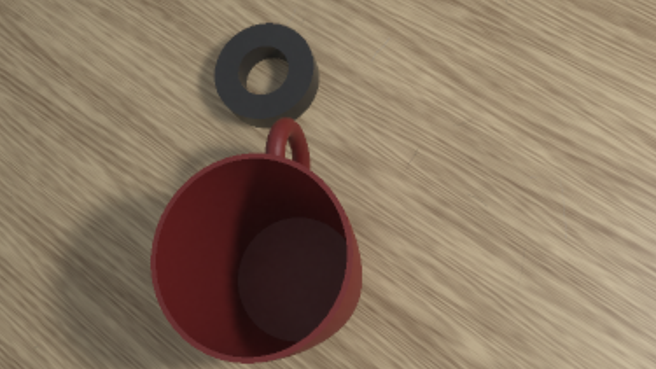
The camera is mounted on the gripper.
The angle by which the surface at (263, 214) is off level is 83°.
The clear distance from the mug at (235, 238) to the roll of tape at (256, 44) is 0.03 metres.
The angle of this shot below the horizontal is 73°.
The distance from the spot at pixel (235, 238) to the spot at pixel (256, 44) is 0.12 metres.
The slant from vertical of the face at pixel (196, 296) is 5°.
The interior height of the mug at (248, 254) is 0.10 metres.
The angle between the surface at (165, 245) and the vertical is 4°.
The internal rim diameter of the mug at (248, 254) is 0.09 metres.
